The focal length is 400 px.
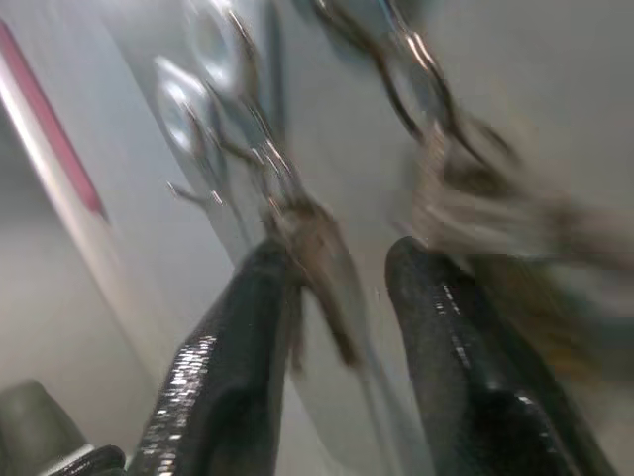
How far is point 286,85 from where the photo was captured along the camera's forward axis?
11.4cm

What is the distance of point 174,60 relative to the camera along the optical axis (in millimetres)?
161

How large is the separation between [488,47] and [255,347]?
61 mm

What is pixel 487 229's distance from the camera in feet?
0.25

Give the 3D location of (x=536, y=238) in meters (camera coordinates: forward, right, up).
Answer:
(0.069, 0.038, -0.001)

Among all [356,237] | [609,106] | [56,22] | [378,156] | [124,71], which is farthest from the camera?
[56,22]

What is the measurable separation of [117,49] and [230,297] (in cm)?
21.3

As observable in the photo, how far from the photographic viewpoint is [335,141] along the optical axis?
0.349ft

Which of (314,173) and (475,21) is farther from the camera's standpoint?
(314,173)

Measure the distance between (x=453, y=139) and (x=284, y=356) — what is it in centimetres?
5.0

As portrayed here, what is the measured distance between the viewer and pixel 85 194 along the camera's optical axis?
570 mm

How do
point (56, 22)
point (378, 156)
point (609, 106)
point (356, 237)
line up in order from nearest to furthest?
point (609, 106), point (378, 156), point (356, 237), point (56, 22)

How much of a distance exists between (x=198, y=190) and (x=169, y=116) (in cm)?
4.6

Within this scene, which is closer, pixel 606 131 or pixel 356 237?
pixel 606 131

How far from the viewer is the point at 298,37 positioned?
0.10 m

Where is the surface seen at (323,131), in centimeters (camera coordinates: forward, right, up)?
(10.9, 0.2, 2.8)

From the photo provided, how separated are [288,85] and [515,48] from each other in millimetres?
66

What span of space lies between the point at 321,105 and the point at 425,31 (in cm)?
3.9

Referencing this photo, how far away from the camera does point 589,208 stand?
62 mm

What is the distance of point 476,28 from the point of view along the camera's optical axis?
65 millimetres

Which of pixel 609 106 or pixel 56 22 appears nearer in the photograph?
pixel 609 106

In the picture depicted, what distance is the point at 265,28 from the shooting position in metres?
0.11

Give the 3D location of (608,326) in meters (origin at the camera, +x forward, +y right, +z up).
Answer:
(0.068, 0.050, -0.016)
